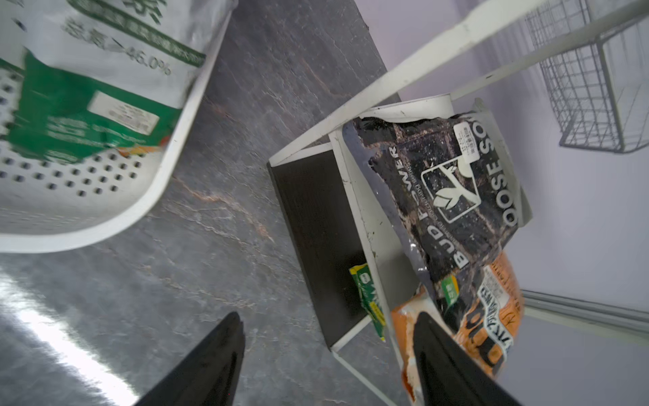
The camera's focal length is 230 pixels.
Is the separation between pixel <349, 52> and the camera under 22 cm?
no
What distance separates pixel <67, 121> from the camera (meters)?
0.161 m
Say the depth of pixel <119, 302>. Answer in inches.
9.4 in
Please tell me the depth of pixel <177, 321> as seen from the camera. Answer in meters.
0.264 m
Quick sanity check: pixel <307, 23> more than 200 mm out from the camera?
yes
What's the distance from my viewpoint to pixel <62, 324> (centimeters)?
21.7 cm
